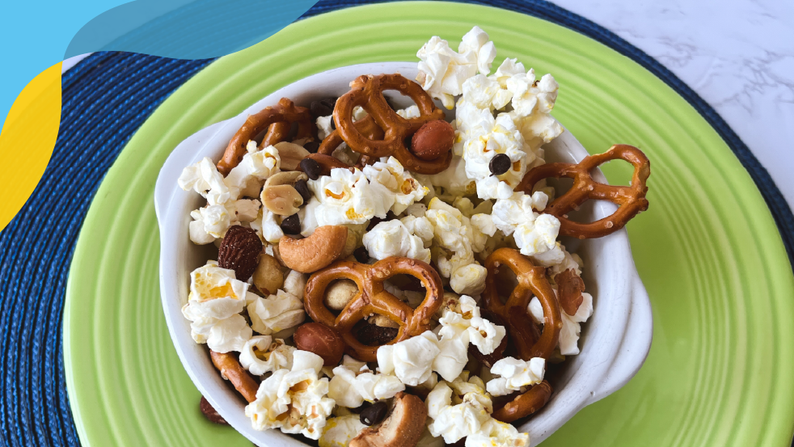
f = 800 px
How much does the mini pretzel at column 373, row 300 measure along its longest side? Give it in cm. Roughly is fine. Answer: Around 4 centimetres long.
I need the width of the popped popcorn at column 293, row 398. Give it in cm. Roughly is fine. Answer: Something like 2 centimetres.
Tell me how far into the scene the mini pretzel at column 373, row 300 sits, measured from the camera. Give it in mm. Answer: Maybe 249 millimetres.
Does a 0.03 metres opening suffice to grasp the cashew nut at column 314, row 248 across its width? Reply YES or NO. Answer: YES
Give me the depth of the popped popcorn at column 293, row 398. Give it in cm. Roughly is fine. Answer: The camera is 24 centimetres from the popped popcorn at column 293, row 398.
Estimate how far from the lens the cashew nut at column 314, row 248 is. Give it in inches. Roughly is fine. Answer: The cashew nut at column 314, row 248 sits about 10 inches away.
